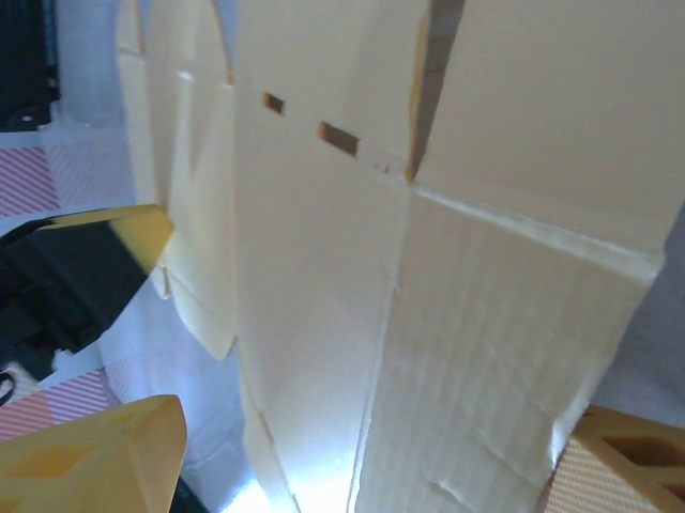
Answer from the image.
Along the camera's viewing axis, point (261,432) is 252 millimetres out.
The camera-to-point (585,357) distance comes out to 81 millimetres.
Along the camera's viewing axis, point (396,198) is 120 millimetres out.
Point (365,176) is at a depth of 130 millimetres.
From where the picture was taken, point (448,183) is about 104 millimetres away.
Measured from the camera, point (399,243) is 122 millimetres away.
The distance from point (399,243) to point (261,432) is 182 millimetres.
